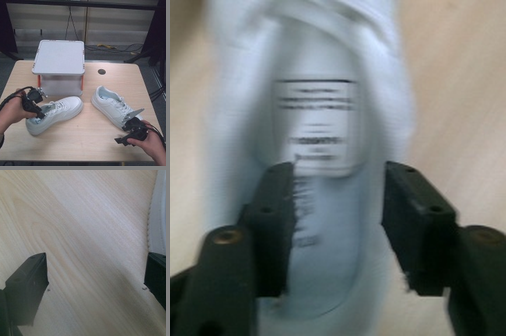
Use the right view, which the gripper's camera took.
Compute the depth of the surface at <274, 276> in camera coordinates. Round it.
7 centimeters.
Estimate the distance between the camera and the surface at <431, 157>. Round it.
22 centimeters.
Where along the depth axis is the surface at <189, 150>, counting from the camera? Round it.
19 centimeters.
